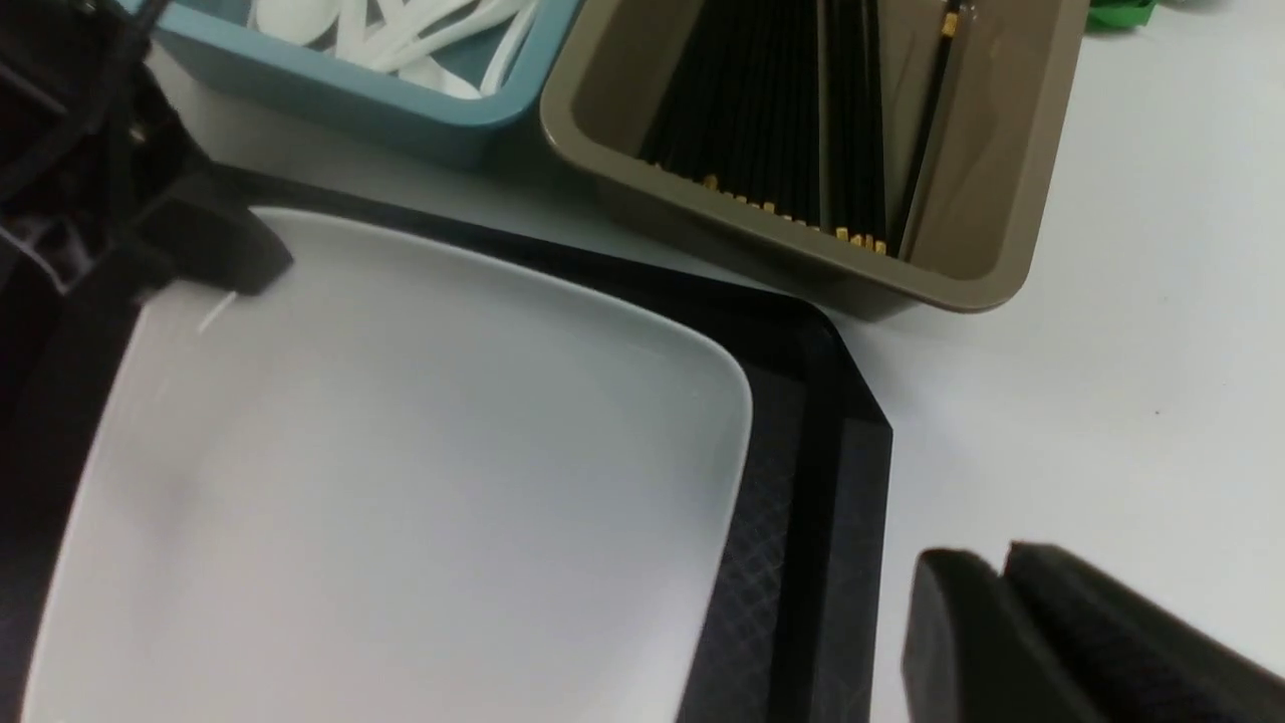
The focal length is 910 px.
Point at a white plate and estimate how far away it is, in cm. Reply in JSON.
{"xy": [402, 483], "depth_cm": 40.3}
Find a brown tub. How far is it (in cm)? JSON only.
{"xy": [1003, 271], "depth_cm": 40.5}
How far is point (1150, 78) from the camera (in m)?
0.588
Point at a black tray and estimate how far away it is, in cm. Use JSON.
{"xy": [804, 522], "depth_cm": 43.7}
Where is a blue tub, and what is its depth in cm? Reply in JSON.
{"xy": [352, 101], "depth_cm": 41.9}
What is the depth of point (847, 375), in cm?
46.0
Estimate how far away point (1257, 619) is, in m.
0.456
